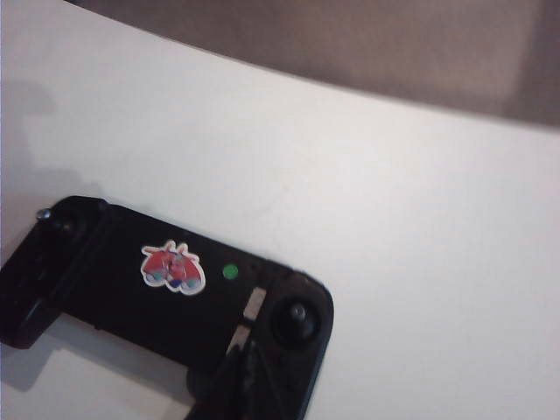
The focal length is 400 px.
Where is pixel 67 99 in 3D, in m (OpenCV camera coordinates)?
(-0.195, -0.098, 0.359)

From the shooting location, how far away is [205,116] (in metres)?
0.341

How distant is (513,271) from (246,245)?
0.186 meters

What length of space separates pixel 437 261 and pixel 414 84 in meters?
1.040

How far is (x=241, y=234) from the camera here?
0.299m

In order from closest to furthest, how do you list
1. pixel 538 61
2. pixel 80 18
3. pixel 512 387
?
pixel 512 387
pixel 80 18
pixel 538 61

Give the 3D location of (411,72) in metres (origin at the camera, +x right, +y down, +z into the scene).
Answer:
(0.384, -0.414, 1.210)

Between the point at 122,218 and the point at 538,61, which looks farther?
the point at 538,61

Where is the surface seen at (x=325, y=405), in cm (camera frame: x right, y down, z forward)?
(2.6, 12.3, 25.0)

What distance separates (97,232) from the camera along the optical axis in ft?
0.888

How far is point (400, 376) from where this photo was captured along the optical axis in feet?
0.831

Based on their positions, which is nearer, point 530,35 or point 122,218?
point 122,218

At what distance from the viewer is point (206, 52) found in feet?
1.213

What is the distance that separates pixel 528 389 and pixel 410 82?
1093 millimetres

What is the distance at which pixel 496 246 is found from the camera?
280 mm

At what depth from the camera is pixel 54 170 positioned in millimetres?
332

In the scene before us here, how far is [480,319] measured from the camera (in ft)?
0.862

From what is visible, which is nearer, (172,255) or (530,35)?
(172,255)

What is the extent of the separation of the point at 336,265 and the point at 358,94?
0.150m

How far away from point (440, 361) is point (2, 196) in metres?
0.355

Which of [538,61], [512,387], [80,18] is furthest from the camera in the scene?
[538,61]

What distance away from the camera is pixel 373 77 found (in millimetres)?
1210

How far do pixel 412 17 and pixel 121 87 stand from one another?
1201 mm
